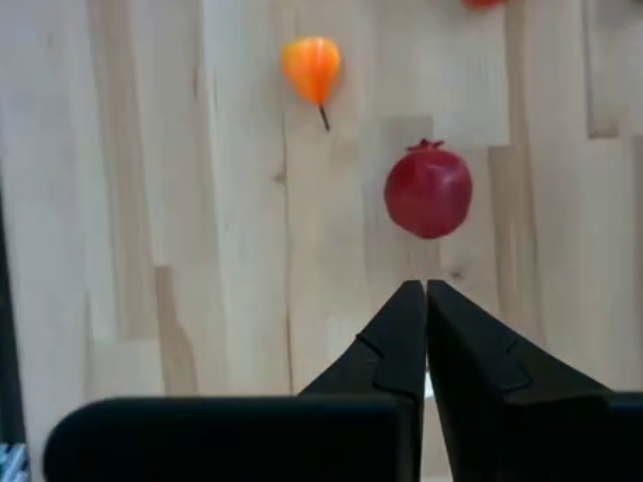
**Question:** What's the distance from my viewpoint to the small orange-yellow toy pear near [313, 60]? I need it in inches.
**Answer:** The depth is 10 inches.

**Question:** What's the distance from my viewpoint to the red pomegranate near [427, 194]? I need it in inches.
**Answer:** The depth is 9 inches.

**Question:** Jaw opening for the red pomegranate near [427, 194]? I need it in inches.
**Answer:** I'd estimate 2 inches.

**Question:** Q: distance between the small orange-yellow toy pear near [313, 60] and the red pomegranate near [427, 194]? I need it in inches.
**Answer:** They're about 4 inches apart.

